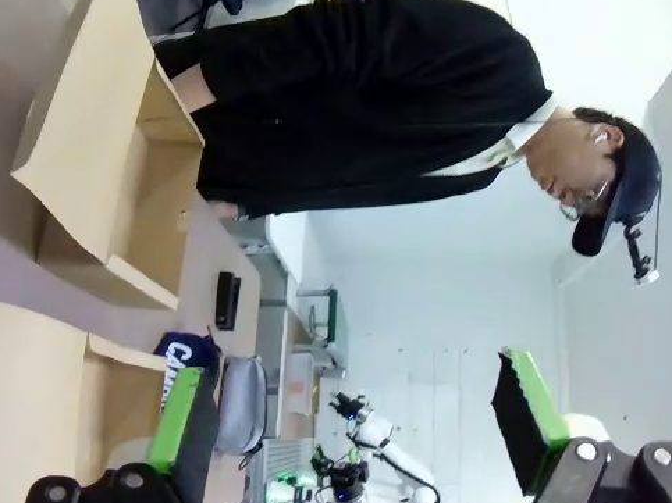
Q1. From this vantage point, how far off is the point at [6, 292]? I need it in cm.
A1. About 39.3 cm

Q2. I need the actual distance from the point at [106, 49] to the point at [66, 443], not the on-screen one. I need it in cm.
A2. About 32.5 cm

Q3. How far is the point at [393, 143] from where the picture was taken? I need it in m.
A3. About 0.792 m

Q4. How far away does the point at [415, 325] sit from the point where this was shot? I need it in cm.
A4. About 383.9 cm

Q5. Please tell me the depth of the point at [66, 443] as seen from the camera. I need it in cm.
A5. About 35.1 cm

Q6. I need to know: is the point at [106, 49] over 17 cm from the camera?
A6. Yes

